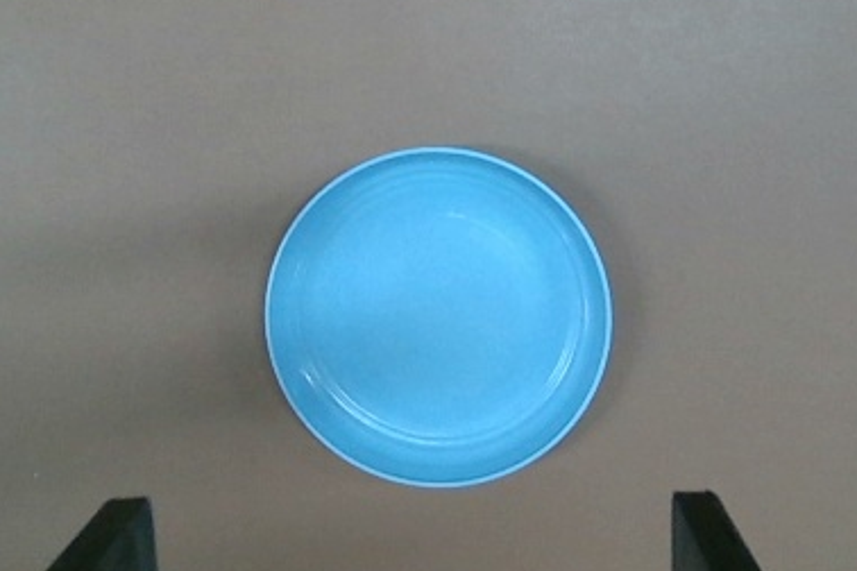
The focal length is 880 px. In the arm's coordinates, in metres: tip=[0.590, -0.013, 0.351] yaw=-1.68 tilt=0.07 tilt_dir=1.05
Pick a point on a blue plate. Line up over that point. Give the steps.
Blue plate: at (436, 284)
Spot straight below the gripper: (487, 236)
Gap right in the image ≈ -0.030 m
Gap up in the image ≈ -0.028 m
Image right, in the arm's axes = (cos(yaw), sin(yaw)) = (cos(-1.68), sin(-1.68)) = (-0.109, -0.994)
Image up, in the arm's axes = (-sin(yaw), cos(yaw)) = (0.994, -0.109)
Move = gap right × image right + gap up × image up = -0.030 × (-0.109, -0.994) + (-0.028) × (0.994, -0.109) = (-0.025, 0.033) m
Goal = tip + move = (0.590, -0.013) + (-0.025, 0.033) = (0.565, 0.020) m
Distance to move = √((-0.025)² + 0.033²) = 0.041 m
Lined up before moving (within 0.02 m)? 0.041 ≥ 0.02, so no
